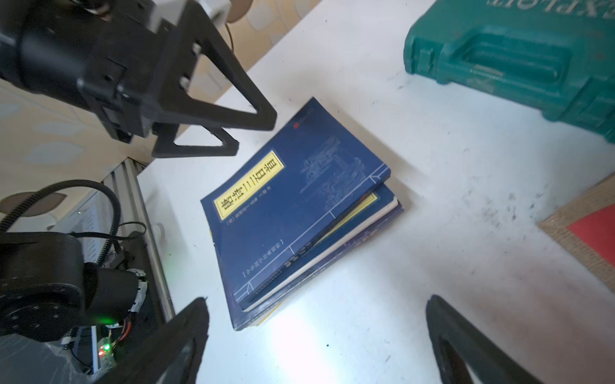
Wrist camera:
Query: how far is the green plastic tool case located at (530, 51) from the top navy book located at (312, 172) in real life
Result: ~24.5 cm
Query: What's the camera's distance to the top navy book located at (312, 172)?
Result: About 23.0 cm.
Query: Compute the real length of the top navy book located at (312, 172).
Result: I'd put the top navy book located at (312, 172) at 18.9 cm.
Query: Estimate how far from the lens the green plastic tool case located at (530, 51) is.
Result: About 21.4 cm.
